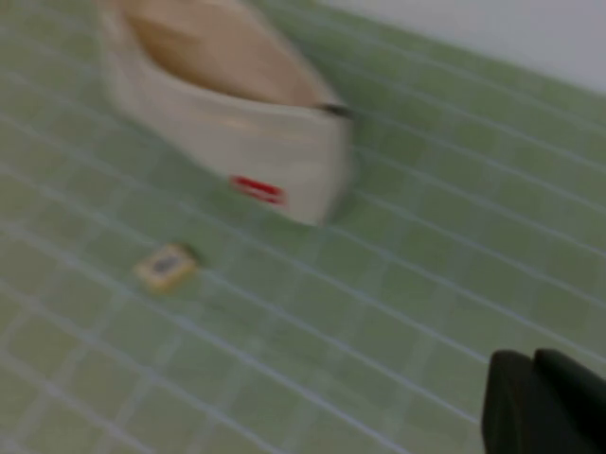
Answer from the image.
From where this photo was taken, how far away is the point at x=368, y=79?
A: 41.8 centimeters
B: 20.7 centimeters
A
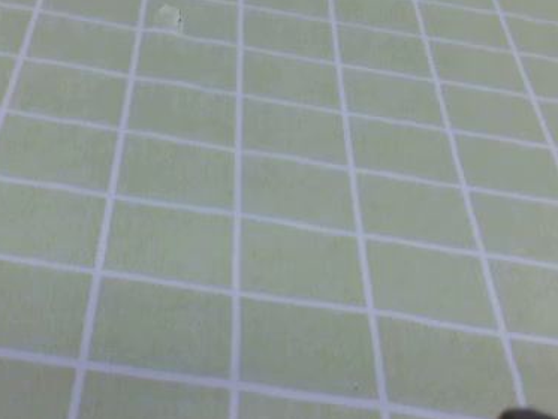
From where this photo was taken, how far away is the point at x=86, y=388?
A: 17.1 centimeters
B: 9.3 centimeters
A
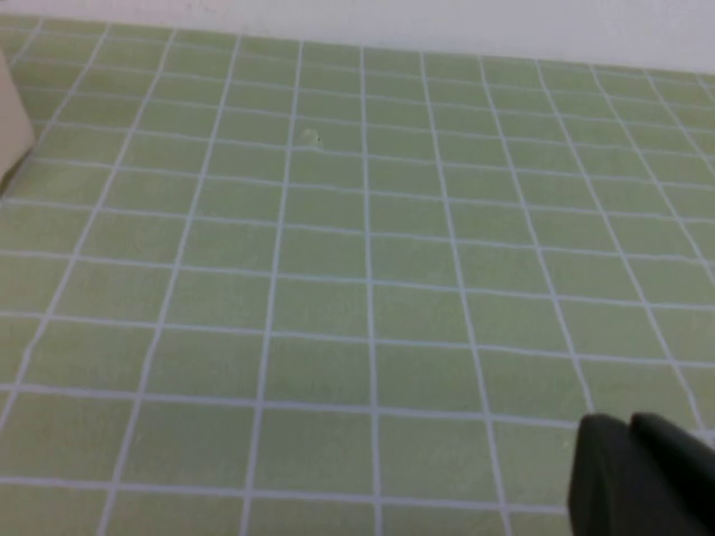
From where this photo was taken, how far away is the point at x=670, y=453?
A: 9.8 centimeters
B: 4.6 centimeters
A
